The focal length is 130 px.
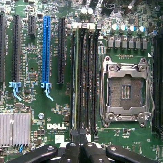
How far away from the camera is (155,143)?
21.0cm

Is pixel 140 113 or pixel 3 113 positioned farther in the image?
pixel 140 113

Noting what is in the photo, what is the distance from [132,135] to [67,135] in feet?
0.32

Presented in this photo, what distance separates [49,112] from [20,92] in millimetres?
49

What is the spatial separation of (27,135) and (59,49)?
125mm

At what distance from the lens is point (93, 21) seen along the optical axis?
0.645 feet

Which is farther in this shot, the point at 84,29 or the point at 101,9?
the point at 101,9

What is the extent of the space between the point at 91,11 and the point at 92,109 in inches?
5.47

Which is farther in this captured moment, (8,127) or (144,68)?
(144,68)

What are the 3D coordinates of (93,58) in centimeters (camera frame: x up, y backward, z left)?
(3.2, -19.4, -1.7)

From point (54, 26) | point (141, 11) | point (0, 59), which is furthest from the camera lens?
point (141, 11)

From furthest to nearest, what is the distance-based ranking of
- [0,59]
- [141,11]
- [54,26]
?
1. [141,11]
2. [54,26]
3. [0,59]

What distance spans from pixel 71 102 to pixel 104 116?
2.03 inches

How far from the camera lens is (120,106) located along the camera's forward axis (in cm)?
19.8

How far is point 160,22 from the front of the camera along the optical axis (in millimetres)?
215

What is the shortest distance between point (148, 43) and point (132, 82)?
6.6 cm

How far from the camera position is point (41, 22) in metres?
0.19

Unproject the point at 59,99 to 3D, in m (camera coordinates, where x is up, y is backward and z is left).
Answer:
(-0.025, -0.187, 0.031)

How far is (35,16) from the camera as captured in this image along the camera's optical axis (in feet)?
0.61

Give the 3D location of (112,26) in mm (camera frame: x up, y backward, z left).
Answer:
(78, -194, -45)

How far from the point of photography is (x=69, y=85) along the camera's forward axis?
19.0 cm

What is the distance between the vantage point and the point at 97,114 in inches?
7.64

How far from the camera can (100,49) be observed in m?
0.20
